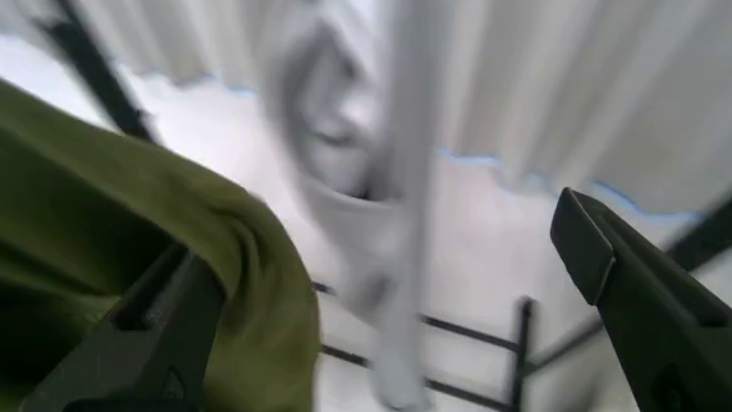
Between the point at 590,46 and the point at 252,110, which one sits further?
the point at 252,110

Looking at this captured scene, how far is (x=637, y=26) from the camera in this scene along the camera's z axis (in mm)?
800

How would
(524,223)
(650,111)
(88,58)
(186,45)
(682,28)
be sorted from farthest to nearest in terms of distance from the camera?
(186,45)
(524,223)
(650,111)
(682,28)
(88,58)

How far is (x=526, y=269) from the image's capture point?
1.083m

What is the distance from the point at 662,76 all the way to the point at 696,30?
100 millimetres

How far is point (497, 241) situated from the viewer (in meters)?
1.134

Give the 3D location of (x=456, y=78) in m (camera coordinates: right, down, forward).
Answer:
(0.240, -0.340, 1.102)

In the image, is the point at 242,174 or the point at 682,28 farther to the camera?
the point at 242,174

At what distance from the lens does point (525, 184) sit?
1203 mm

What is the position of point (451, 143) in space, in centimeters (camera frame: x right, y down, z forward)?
(26.4, -19.3, 128.2)

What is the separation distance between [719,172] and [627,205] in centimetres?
22.9

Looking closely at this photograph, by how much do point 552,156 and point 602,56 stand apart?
30.8 cm

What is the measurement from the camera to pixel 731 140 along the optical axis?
91.5 cm

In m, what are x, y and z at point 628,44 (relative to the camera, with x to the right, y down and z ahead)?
(0.536, -0.330, 0.830)

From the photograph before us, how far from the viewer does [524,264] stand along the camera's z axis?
109.0cm

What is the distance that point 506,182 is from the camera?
1203mm

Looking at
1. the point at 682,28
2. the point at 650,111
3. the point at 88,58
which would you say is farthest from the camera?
the point at 650,111

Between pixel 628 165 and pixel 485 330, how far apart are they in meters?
0.596

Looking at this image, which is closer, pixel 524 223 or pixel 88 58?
pixel 88 58

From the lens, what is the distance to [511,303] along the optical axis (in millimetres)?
1028

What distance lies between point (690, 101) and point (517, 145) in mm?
380

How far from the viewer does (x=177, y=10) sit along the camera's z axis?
1.297 m

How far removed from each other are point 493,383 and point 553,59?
2.417 feet
